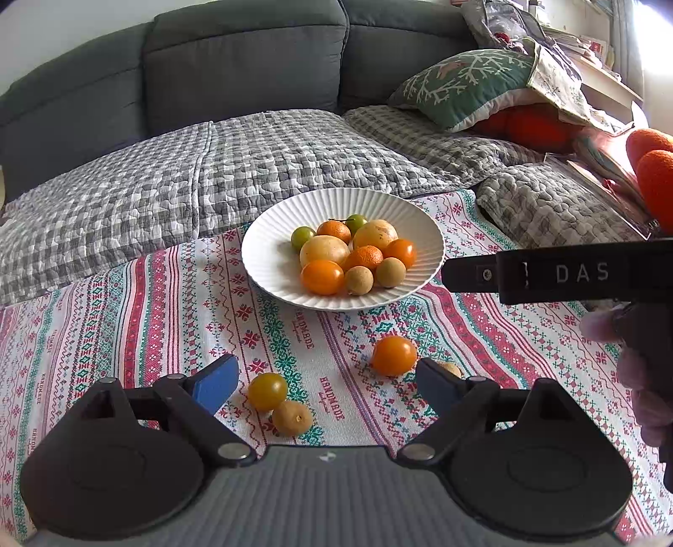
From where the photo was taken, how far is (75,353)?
26.2 cm

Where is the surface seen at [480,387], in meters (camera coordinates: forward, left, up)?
(0.088, -0.049, -0.032)

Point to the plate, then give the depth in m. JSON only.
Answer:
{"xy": [269, 261], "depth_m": 0.324}

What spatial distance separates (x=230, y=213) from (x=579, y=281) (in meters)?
0.40

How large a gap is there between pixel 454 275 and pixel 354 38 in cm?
91.5

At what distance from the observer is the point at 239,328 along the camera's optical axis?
0.28 meters

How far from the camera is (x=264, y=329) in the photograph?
0.28m

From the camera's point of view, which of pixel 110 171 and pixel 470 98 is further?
pixel 110 171

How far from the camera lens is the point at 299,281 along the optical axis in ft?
1.01

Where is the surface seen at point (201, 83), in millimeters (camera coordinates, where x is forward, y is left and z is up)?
(666, 340, 552)

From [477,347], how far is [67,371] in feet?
1.38

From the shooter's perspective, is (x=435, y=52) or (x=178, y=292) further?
(x=435, y=52)

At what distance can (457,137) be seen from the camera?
1.684 feet

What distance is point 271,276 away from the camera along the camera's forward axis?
11.81 inches

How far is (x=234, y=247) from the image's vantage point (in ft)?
1.24

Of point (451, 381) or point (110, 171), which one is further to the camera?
point (110, 171)

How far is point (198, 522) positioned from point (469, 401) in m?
0.08

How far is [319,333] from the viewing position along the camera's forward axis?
0.908ft
